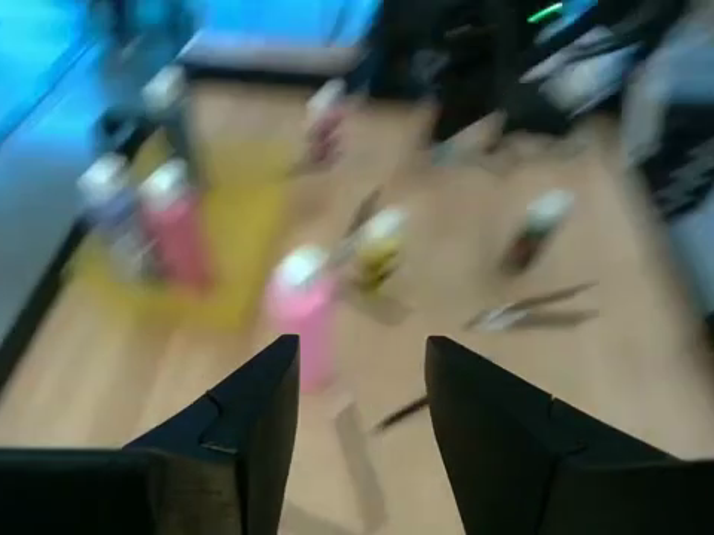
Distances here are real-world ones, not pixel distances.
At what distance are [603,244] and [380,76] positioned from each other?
419mm

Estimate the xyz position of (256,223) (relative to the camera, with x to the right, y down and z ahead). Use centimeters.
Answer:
(-13.0, -5.6, 61.2)

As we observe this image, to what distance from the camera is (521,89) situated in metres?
0.335

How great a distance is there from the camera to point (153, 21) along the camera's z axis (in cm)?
275.5

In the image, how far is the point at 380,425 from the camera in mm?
456

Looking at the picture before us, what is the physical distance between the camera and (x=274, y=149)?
710 millimetres

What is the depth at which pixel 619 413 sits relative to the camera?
1.594 feet

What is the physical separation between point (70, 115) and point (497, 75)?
7.786 feet

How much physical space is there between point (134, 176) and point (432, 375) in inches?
25.13

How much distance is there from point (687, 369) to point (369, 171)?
44.1cm

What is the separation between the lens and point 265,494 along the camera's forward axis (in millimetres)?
71

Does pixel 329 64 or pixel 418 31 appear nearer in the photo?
pixel 418 31

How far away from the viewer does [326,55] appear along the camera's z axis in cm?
87.8

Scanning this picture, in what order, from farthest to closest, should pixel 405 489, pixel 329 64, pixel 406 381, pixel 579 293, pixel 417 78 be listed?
pixel 329 64, pixel 417 78, pixel 579 293, pixel 406 381, pixel 405 489

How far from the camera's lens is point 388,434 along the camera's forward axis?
1.479 ft

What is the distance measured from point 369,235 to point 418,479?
9.40 inches

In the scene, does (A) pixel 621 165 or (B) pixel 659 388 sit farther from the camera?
(A) pixel 621 165

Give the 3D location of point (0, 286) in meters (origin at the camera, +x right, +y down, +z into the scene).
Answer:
(-1.200, 0.062, 1.513)

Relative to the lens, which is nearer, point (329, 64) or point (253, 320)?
point (253, 320)

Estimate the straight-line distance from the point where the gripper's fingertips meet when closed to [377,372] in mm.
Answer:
392

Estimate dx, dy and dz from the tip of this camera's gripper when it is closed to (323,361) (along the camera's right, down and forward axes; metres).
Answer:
(-0.033, 0.069, 0.344)

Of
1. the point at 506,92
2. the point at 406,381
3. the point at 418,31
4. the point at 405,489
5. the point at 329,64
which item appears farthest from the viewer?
the point at 329,64

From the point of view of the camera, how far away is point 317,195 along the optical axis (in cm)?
65.4

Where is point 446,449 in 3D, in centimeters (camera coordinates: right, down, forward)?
(1.7, 3.5, 9.3)

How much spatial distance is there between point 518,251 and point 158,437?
22.19 inches

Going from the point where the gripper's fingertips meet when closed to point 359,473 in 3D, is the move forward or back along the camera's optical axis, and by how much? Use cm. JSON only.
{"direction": "forward", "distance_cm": 31.6}

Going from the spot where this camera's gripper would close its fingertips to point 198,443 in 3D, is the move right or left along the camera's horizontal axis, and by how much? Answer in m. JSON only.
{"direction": "left", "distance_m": 0.020}
